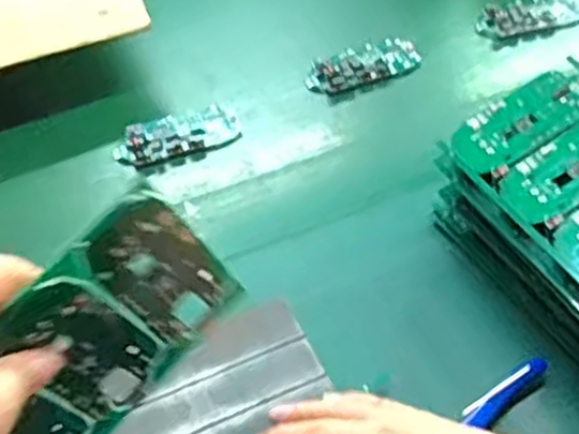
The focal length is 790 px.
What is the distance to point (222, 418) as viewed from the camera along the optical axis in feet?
1.462

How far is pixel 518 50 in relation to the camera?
705mm

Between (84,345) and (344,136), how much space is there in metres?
0.329

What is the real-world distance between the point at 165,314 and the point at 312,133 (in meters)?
0.298

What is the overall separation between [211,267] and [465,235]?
0.206 metres

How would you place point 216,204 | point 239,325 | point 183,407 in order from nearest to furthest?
point 183,407 < point 239,325 < point 216,204

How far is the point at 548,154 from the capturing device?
476 millimetres

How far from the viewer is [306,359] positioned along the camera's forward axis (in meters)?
0.470

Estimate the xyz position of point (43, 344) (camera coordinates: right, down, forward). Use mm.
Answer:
(-102, 53, 330)

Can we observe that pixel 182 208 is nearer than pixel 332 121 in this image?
Yes

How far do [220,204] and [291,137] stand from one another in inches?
3.56

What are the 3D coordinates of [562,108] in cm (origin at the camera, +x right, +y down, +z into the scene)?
(17.1, -6.8, 49.4)

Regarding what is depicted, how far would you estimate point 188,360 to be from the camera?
0.475 m

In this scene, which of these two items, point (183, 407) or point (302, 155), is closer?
point (183, 407)

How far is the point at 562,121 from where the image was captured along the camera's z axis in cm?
48.8

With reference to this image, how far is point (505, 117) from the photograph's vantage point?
0.500m

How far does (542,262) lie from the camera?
0.447 meters

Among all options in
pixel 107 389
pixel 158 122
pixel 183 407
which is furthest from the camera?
pixel 158 122

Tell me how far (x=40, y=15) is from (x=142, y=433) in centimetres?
37.0

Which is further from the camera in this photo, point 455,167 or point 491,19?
point 491,19

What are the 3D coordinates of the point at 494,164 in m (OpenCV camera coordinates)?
(0.126, -0.032, 0.482)

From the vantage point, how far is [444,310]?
49.9cm

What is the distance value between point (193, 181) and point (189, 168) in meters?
0.018
